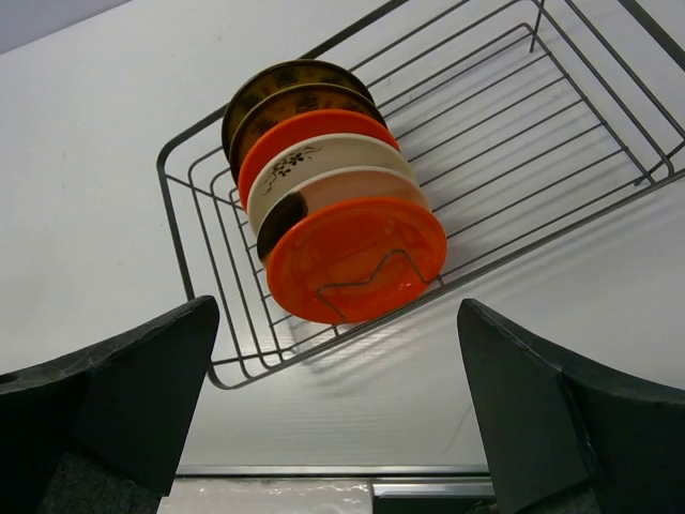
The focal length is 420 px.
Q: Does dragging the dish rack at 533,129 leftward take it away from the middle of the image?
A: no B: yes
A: A
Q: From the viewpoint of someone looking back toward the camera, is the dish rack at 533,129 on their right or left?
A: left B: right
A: A
